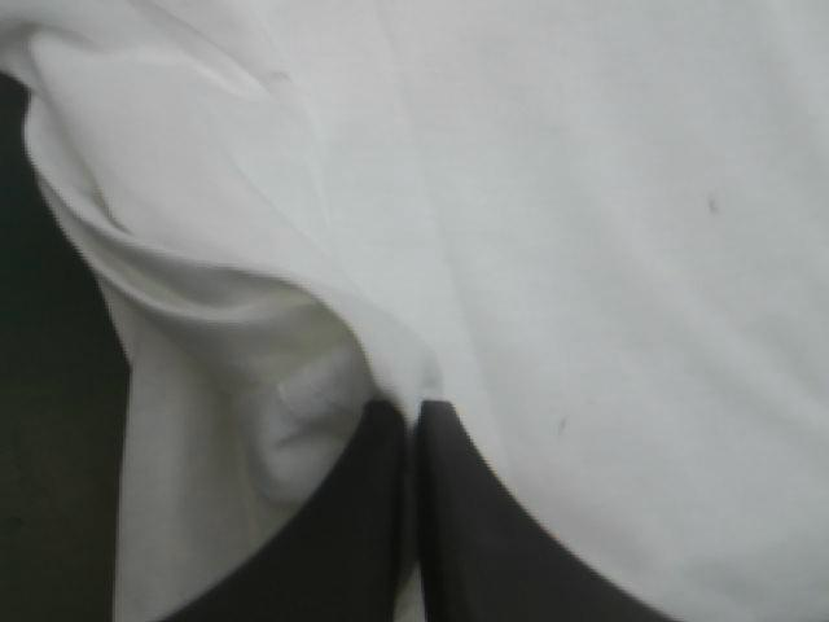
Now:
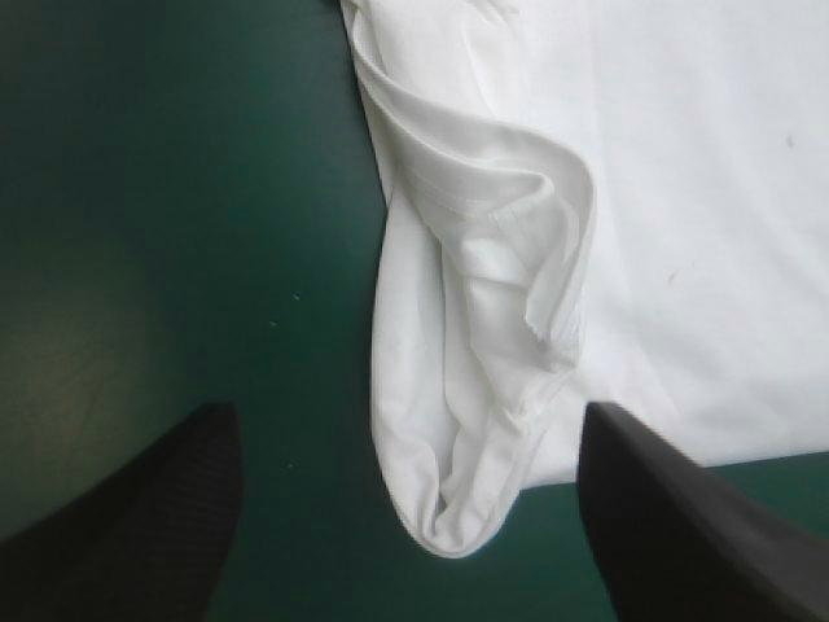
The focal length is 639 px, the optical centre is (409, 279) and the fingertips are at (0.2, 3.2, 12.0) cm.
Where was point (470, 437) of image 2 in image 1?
out of view
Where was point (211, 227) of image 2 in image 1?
out of view
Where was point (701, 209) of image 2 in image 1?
[593, 318]
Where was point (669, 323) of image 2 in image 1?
[566, 492]
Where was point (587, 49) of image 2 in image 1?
[400, 115]
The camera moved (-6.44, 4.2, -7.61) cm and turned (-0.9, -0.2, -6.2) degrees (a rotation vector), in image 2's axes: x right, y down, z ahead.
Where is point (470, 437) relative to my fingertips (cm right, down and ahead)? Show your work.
In image 1: out of view, so can't triangulate
Depth by eye ≈ 24.0 cm
Right of the camera = (x − centre x) × depth ÷ focal length = (470 − 409) × 24.0 ÷ 639 = 2.3 cm
Down from the camera = (y − centre y) × depth ÷ focal length = (437 − 279) × 24.0 ÷ 639 = 5.9 cm
Offset = (right, down, depth) − fingertips = (2.3, 5.9, 24.0) − (0.2, 3.2, 12.0) = (2.1, 2.7, 12.0) cm
Between the fingers? no
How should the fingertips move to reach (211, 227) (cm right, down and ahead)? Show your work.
In image 1: out of view, so can't triangulate
Depth by eye ≈ 23.9 cm
Right of the camera = (x − centre x) × depth ÷ focal length = (211 − 409) × 23.9 ÷ 639 = -7.4 cm
Down from the camera = (y − centre y) × depth ÷ focal length = (227 − 279) × 23.9 ÷ 639 = -1.9 cm
Offset = (right, down, depth) − fingertips = (-7.4, -1.9, 23.9) − (0.2, 3.2, 12.0) = (-7.6, -5.1, 11.9) cm
Between the fingers? no
